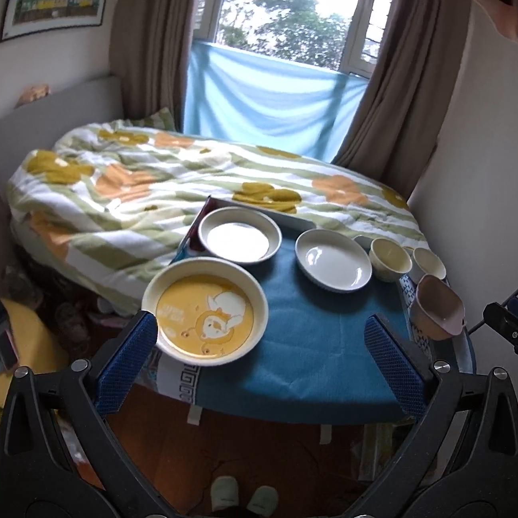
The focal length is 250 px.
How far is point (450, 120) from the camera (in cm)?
99.1
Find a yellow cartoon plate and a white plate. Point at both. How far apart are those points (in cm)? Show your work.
Yellow cartoon plate: pixel (205, 310), depth ≈ 37.9 cm
White plate: pixel (333, 260), depth ≈ 53.5 cm
Difference across the image ≈ 26.1 cm
Depth difference = 53.5 - 37.9 = 15.6 cm
Straight-line distance = √(difference across the image² + depth difference²) = √(26.1² + 15.6²) = 30.4 cm
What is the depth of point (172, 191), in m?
0.902
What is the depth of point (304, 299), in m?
0.446
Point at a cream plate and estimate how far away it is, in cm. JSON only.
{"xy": [239, 236], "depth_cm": 53.2}
